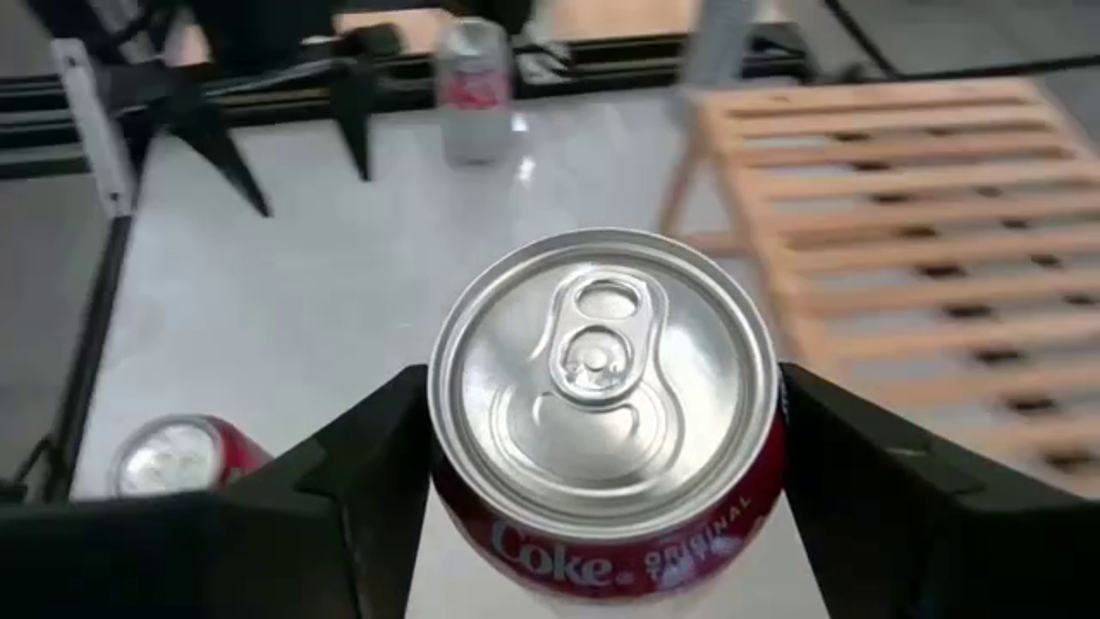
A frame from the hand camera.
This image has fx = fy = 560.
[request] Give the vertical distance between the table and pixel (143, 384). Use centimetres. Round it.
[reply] It's 0 centimeters up.
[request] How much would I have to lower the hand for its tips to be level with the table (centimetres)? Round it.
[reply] The tips are 32 centimeters up.
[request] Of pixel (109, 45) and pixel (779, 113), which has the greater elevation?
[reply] It's pixel (779, 113).
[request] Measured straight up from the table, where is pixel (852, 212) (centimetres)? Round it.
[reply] It's 17 centimeters up.
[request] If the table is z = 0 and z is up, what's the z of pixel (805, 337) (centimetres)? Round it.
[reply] It's 17 centimeters up.
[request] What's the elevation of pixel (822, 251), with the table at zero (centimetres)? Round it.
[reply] It's 17 centimeters up.
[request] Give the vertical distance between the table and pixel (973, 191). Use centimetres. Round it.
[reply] It's 18 centimeters up.
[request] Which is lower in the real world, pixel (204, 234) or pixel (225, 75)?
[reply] It's pixel (204, 234).
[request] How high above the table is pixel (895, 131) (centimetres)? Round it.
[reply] Its height is 18 centimeters.
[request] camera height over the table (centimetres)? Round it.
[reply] It's 42 centimeters up.
